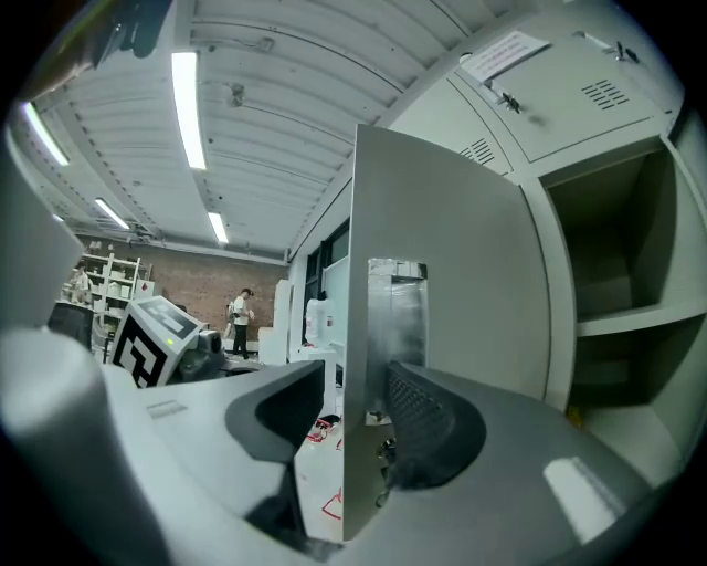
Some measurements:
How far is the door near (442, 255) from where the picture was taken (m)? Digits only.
0.106
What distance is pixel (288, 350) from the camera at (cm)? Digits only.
338.1
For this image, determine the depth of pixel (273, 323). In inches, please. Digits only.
162.0
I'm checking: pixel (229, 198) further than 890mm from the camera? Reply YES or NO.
YES.
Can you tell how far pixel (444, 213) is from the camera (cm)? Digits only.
11.1
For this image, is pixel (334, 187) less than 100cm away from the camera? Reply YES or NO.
NO.
